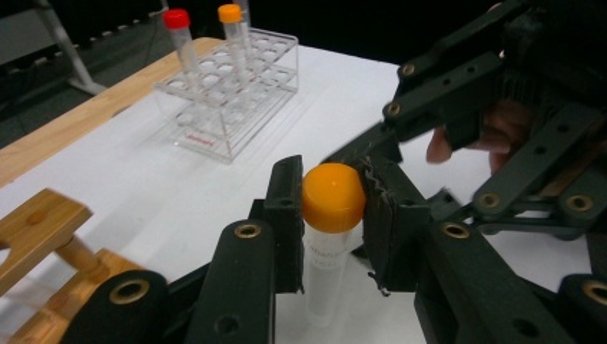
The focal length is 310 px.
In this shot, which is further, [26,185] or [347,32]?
[347,32]

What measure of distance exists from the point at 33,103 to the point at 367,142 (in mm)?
1926

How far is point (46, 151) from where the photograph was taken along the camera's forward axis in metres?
0.369

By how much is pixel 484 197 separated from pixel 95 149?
14.80 inches

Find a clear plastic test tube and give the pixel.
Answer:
(325,270)

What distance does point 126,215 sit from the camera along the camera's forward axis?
0.912ft

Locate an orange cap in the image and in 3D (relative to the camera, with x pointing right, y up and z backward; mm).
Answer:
[332, 197], at (8, -7, -84)

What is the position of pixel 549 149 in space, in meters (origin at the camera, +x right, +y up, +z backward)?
(0.080, 0.008, -0.101)

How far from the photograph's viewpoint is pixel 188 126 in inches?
14.20

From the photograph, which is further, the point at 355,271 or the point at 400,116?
the point at 355,271

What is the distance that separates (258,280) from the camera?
0.183 ft

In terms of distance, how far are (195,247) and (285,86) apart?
0.818 feet

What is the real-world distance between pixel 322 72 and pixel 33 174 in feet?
1.198

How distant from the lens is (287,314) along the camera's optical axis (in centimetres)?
21.7

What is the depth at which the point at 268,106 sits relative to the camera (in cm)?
39.2

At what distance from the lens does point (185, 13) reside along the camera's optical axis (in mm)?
279

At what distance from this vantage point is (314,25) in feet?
3.123

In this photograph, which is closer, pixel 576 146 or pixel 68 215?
pixel 576 146

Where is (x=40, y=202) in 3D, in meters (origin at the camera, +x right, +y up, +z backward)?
(-0.152, -0.017, -0.179)
